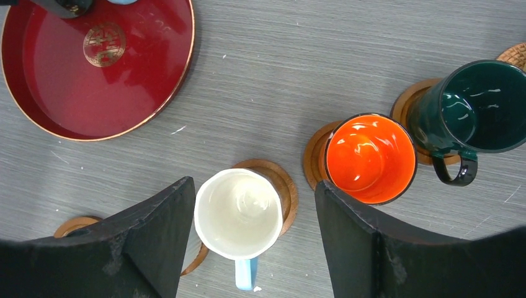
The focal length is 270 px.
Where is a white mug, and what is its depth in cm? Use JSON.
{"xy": [238, 217], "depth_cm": 26.1}
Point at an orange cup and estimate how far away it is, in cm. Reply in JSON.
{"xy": [368, 158], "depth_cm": 33.6}
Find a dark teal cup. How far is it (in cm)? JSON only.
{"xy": [466, 117], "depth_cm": 31.7}
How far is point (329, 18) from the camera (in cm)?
36.8
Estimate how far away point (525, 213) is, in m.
0.320
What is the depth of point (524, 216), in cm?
32.0
